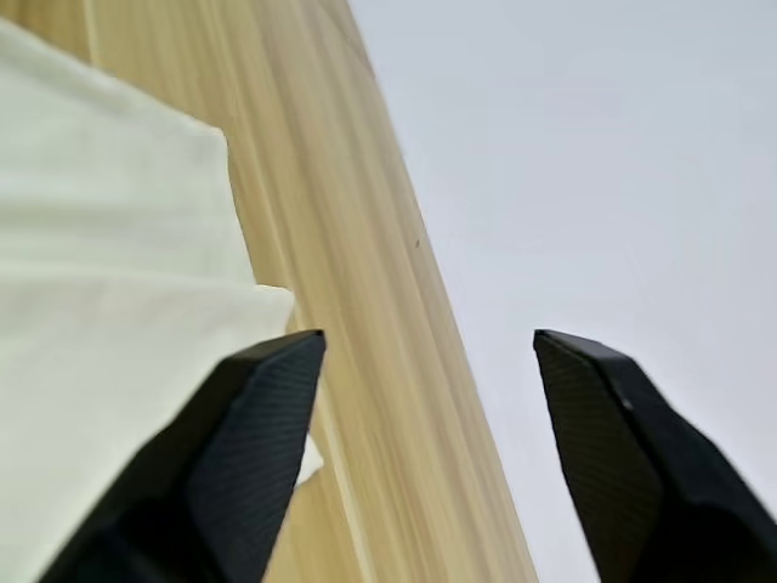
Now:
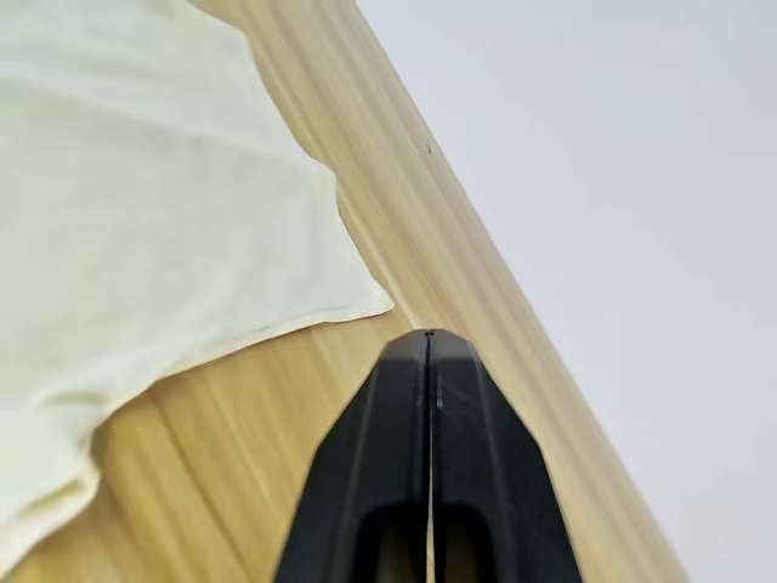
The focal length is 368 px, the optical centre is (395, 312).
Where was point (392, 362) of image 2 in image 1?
on the gripper
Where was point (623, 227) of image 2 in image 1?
hidden
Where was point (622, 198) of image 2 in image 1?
hidden
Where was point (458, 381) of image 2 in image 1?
on the gripper
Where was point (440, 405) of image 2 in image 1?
on the gripper
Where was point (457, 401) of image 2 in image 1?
on the gripper
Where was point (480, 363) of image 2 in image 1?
on the gripper
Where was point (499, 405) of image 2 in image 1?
on the gripper
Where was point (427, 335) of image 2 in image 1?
on the gripper
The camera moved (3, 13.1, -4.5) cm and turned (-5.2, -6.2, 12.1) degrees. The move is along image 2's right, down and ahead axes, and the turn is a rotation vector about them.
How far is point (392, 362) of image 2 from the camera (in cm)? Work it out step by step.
In image 1: it moves with the camera, so can't triangulate
Depth ≈ 7.5 cm
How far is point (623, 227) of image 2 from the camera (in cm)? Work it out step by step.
In image 1: hidden, so can't triangulate
Depth ≈ 48.7 cm
